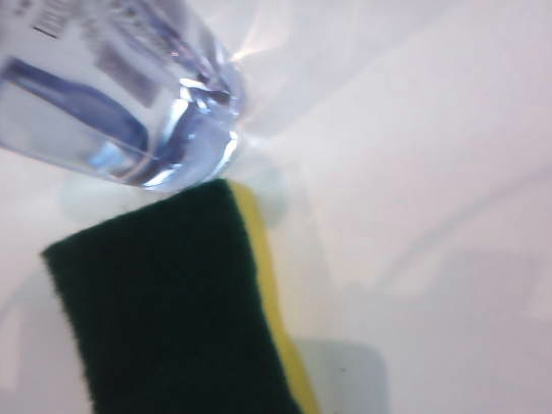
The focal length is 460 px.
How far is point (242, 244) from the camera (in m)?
0.140
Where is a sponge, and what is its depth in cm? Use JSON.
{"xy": [204, 406], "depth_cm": 14.1}
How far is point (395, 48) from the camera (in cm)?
15.5
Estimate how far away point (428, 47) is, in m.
0.151
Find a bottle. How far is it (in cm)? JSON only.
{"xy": [120, 91], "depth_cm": 10.6}
